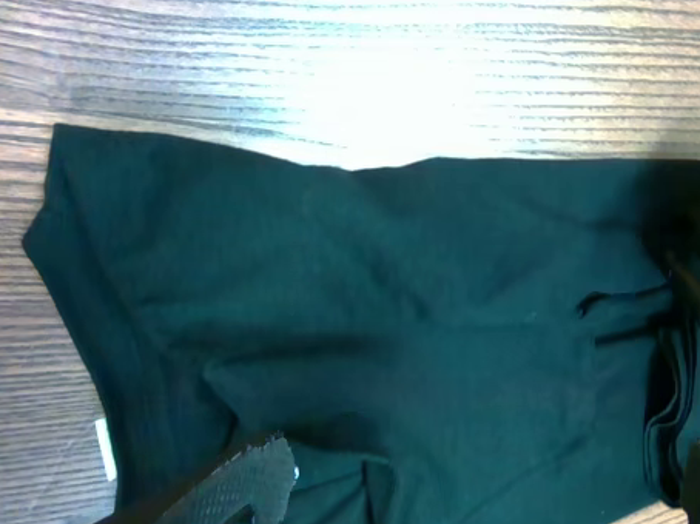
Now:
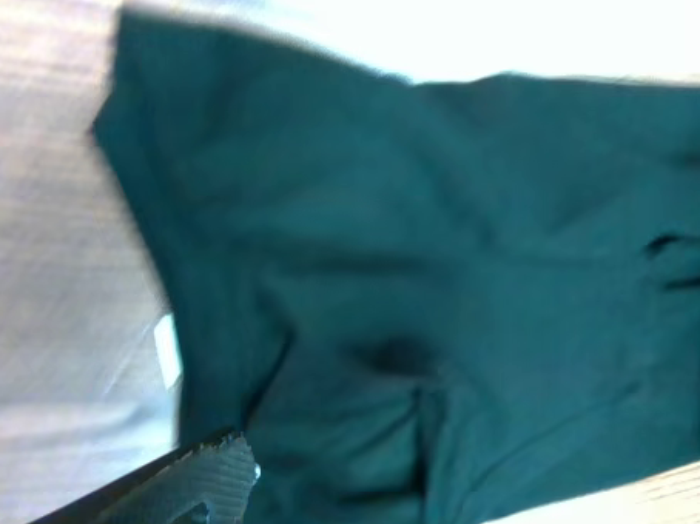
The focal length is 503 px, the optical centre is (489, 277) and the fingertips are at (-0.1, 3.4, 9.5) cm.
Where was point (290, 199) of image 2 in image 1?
[227, 292]
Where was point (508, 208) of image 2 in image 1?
[441, 283]
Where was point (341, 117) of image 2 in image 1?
[275, 209]
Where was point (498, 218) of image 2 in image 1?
[432, 292]
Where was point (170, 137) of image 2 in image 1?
[103, 244]
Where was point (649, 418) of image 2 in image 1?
[597, 469]
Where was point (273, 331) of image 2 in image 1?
[215, 421]
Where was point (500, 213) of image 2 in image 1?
[434, 288]
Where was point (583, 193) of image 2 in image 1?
[512, 263]
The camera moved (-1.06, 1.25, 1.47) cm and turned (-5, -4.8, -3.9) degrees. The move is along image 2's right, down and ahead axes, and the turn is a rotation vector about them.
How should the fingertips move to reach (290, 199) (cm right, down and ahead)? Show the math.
Same point in image 1: (227, 292)
Lens distortion: small
With the camera's turn undone = (227, 292) rotated by (5, 4.8, 3.9) degrees = (279, 233)
Shift in y = 233 - 199 = 34 px
Pixels from centre = 233 - 277 = -44 px
Depth = (focal length · move down - pixels from centre · move ahead) / shift = (503 · 1.25 - (-44) · 1.47) / 34 = (628.75 - (-64.68)) / 34 = 693.43 / 34 = 20.4 cm
Right of the camera = (x - centre x) · depth / focal length = (290 - 489) · 20.4 / 503 = -8.1 cm
Down from the camera = (y - centre y) · depth / focal length = (199 - 277) · 20.4 / 503 = -3.2 cm
Offset = (right, down, depth) - fingertips = (-8.1, -3.2, 20.4) - (-0.1, 3.4, 9.5) = (-8.0, -6.6, 10.9) cm
Between the fingers? no
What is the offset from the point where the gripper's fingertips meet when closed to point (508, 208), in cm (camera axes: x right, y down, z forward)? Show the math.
Same point in image 1: (441, 283)
Lens distortion: small
With the camera's turn undone = (441, 283) rotated by (5, 4.8, 3.9) degrees = (484, 237)
Shift in y = 237 - 208 = 29 px
Pixels from centre = 237 - 277 = -40 px
Depth = (focal length · move down - pixels from centre · move ahead) / shift = (503 · 1.25 - (-40) · 1.47) / 29 = (628.75 - (-58.8)) / 29 = 687.55 / 29 = 23.7 cm
Right of the camera = (x - centre x) · depth / focal length = (508 - 489) · 23.7 / 503 = 0.9 cm
Down from the camera = (y - centre y) · depth / focal length = (208 - 277) · 23.7 / 503 = -3.3 cm
Offset = (right, down, depth) - fingertips = (0.9, -3.3, 23.7) - (-0.1, 3.4, 9.5) = (1.0, -6.7, 14.2) cm
Between the fingers? no
